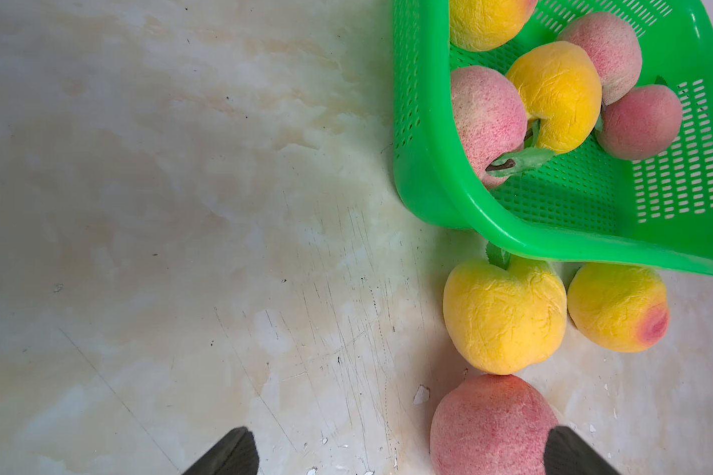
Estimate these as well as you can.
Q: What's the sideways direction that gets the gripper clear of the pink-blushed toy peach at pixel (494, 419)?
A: Left
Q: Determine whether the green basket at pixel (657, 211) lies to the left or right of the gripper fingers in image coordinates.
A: Right
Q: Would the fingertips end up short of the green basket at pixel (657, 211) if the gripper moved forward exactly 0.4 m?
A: No
